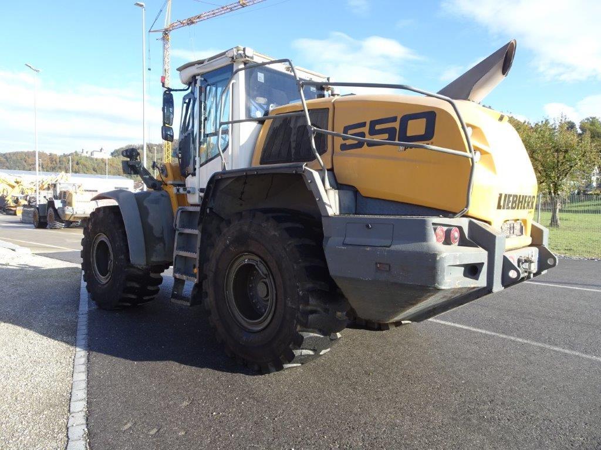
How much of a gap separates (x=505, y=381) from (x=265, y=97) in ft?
11.3

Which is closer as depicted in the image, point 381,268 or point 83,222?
point 381,268

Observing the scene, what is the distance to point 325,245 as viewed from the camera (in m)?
3.41

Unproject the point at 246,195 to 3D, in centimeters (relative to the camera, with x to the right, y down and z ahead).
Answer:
(-51, -28, 441)

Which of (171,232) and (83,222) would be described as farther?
(83,222)

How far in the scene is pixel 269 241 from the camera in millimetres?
3719

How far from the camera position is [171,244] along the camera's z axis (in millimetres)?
5516

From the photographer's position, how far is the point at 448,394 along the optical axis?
352 cm

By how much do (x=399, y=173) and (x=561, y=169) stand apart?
21.6 m

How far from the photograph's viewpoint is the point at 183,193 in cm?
559

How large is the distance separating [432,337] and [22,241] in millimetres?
15328

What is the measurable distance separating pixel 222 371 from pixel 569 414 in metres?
2.58

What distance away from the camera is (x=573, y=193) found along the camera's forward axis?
74.5 feet

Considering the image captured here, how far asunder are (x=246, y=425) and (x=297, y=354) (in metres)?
0.74

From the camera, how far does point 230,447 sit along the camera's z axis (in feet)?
9.17

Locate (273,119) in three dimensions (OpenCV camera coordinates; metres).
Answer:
(-0.25, -1.00, 4.48)

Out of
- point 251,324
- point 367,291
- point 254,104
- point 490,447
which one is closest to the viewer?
point 490,447

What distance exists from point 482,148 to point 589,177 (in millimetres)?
25024

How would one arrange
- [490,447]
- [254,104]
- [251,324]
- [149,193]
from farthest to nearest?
[149,193]
[254,104]
[251,324]
[490,447]

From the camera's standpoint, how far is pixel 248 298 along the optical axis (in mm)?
4219

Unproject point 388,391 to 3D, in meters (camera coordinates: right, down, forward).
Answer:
(0.66, 1.26, 3.57)

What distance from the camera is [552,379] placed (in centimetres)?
380

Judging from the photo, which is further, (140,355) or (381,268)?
(140,355)
